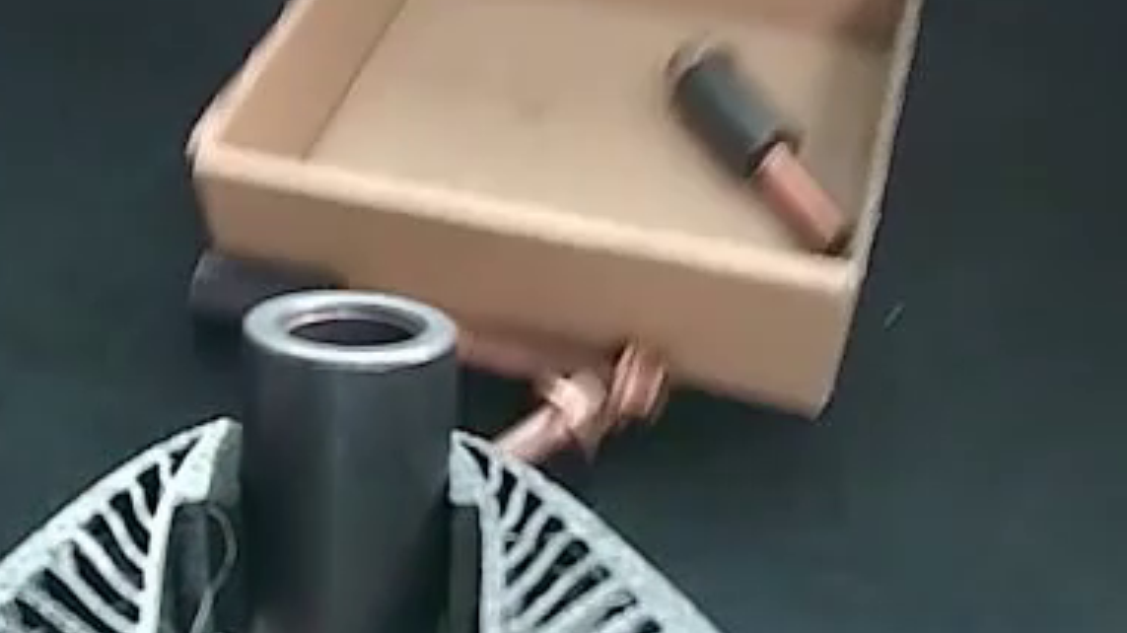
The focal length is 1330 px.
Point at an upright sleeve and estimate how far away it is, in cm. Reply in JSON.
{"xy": [347, 557], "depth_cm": 11.9}
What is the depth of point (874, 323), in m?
0.321
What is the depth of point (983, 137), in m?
0.373
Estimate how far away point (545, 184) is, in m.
0.368
